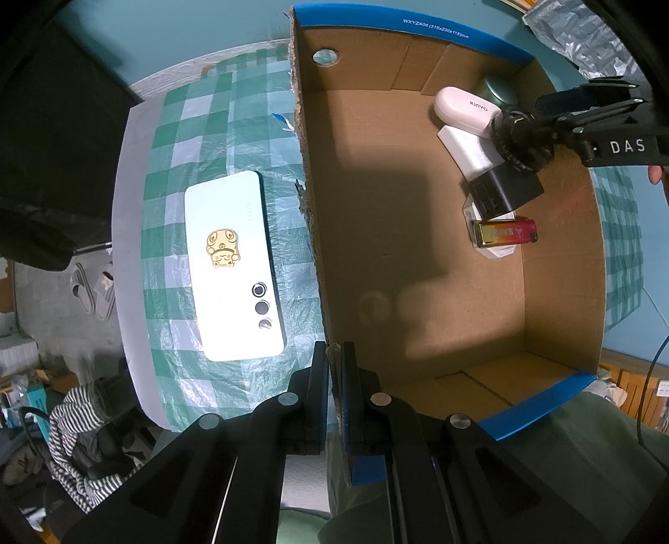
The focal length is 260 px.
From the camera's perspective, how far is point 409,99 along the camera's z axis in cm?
21.4

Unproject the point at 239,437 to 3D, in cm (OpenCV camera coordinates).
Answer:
(-2.9, 4.9, 6.6)

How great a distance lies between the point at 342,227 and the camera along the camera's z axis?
21.4 cm

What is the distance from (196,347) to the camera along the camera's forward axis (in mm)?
210

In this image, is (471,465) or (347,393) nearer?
(471,465)

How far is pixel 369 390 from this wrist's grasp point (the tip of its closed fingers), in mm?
45

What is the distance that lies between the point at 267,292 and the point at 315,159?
12.4 centimetres

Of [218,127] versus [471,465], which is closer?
[471,465]

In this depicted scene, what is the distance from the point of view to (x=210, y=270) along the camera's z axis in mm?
206

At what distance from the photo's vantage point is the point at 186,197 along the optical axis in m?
0.20

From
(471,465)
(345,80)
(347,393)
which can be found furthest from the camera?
(345,80)

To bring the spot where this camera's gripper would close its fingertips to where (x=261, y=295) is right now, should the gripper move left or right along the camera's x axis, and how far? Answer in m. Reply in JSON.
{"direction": "left", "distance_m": 0.058}

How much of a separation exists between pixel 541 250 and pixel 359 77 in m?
0.25

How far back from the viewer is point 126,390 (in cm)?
66.4

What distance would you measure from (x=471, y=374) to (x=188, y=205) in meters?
0.31

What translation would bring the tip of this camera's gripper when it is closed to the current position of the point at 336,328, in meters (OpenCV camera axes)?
(0.004, 0.005, 0.084)

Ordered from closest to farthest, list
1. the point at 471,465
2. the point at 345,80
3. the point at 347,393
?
the point at 471,465
the point at 347,393
the point at 345,80

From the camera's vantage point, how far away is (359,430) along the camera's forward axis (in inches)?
2.67

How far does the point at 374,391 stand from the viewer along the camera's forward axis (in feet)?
0.29

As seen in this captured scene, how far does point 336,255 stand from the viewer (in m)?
0.21

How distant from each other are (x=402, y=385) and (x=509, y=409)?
105 millimetres

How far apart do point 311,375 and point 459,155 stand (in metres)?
0.23

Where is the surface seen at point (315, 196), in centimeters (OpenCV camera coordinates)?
(-1.4, -7.3, 21.2)

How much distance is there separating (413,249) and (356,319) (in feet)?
0.26

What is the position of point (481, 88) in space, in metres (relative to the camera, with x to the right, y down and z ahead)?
(0.144, -0.185, 0.162)

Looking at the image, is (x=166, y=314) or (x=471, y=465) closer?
(x=471, y=465)

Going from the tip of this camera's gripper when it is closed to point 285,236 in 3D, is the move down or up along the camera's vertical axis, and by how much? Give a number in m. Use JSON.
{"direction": "up", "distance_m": 0.073}
